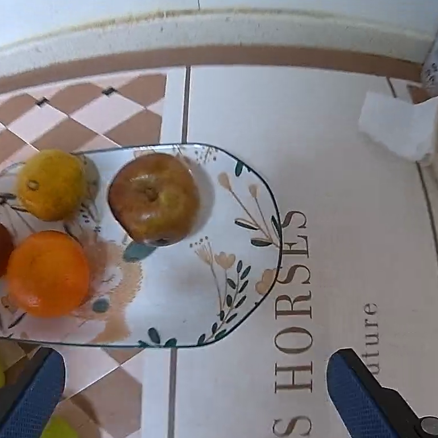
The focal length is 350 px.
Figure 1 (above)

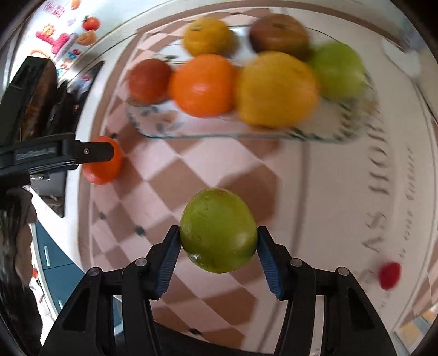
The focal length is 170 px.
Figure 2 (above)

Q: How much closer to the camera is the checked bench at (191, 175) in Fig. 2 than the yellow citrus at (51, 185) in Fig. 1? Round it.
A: 0.08 meters.
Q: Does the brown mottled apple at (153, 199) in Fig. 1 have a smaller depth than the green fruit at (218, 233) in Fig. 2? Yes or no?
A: No.
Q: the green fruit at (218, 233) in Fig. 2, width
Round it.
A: 0.05 meters.
